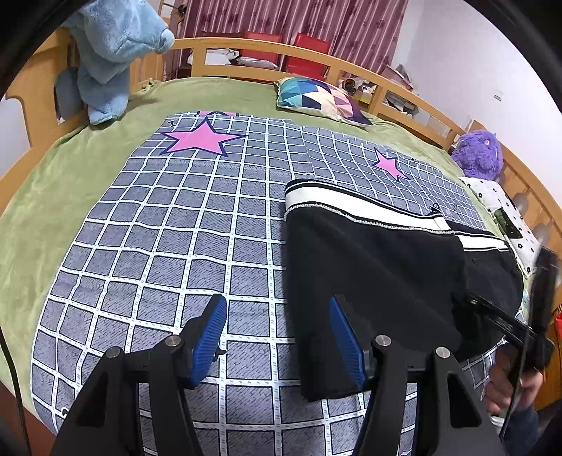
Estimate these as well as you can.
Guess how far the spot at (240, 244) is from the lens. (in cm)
24.0 cm
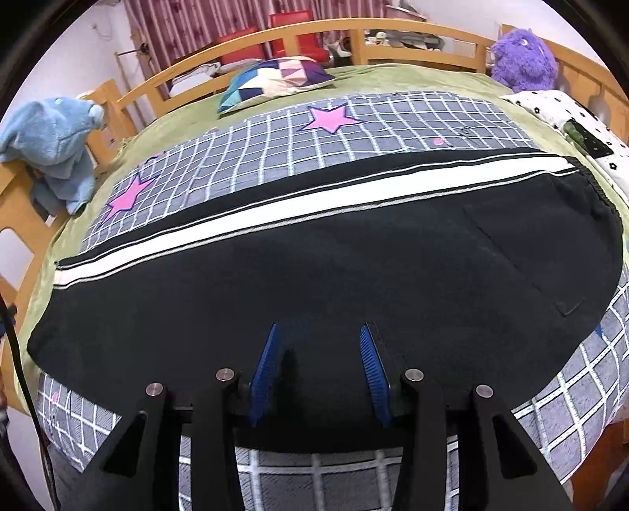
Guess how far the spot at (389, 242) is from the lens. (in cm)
19.4 cm
